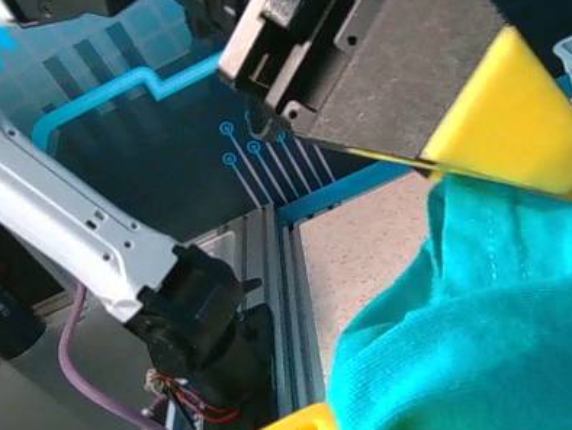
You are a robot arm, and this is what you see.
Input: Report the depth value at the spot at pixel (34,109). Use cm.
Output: 72.4 cm
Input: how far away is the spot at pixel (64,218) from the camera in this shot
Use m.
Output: 0.427 m
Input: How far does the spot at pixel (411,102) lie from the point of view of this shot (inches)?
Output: 5.2 in
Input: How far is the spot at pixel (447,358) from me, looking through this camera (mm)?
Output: 72 mm
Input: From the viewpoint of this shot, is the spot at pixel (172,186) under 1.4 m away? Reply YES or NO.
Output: YES
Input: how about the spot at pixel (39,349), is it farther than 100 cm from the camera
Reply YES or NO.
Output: NO
